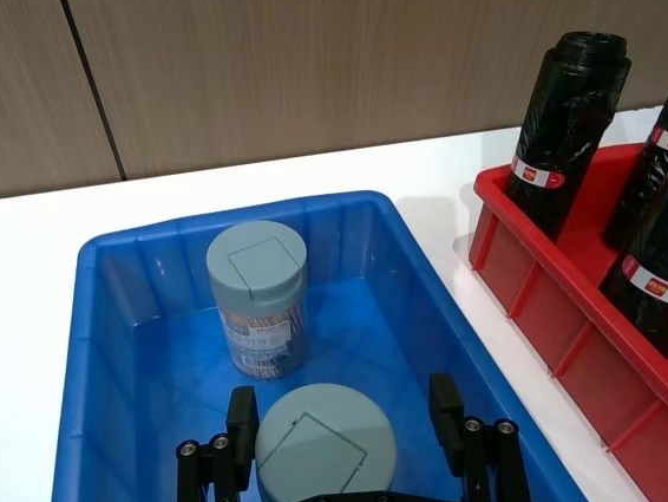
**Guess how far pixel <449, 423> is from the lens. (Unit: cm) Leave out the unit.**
16.0

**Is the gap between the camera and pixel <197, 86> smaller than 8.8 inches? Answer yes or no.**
No

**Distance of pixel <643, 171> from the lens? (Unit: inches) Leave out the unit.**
12.5

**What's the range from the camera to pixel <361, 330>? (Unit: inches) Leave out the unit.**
11.4

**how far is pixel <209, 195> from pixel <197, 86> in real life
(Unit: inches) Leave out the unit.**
3.5

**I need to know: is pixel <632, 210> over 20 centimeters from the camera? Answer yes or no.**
Yes

